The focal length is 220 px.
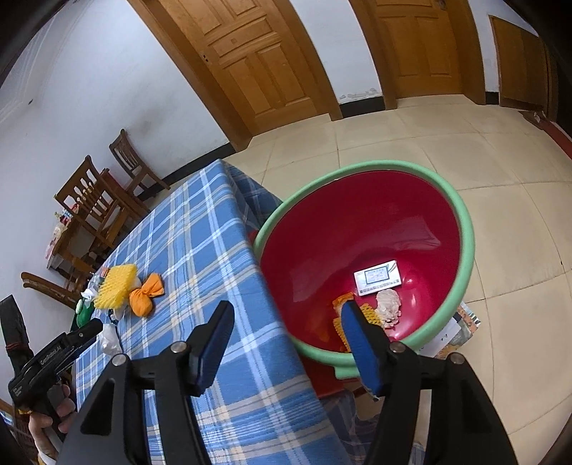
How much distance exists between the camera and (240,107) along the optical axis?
1.65 m

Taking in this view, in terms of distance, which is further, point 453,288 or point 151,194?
point 151,194

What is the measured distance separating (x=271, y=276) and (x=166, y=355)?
0.723 feet

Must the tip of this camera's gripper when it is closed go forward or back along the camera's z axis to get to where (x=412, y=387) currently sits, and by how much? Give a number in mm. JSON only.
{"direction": "back", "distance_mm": 78}

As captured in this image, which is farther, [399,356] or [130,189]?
[130,189]

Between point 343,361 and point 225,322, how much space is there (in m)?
0.11

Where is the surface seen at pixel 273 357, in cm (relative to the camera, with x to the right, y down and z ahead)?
(-1.0, 8.1, 14.9)

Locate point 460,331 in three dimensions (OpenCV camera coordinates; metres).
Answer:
(0.315, 0.149, 0.283)

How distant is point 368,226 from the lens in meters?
0.34

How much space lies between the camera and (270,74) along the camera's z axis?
1.37 metres

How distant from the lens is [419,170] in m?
0.20

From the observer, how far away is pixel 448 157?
0.84 m

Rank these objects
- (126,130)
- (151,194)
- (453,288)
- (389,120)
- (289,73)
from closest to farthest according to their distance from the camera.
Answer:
(453,288) < (389,120) < (289,73) < (126,130) < (151,194)

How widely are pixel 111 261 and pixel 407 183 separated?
0.64 meters

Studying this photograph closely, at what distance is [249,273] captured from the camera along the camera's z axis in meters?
0.21

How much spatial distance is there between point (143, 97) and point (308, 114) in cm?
153.0

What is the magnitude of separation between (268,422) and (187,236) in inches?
10.44

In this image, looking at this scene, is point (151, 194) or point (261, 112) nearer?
point (261, 112)

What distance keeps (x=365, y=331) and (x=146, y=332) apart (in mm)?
268

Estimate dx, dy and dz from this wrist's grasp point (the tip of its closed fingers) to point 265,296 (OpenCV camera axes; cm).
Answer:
(-2.0, 0.5, 5.6)

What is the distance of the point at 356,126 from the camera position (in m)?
1.31

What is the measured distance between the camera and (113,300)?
223 mm

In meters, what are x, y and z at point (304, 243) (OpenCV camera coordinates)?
(0.028, -0.008, 0.337)

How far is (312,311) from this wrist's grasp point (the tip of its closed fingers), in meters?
0.25

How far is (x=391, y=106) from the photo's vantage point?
1.27 meters

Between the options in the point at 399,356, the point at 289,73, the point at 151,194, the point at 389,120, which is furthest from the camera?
the point at 151,194

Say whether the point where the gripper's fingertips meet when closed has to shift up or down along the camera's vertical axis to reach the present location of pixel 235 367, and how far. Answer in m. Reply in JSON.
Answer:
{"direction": "down", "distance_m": 0.060}
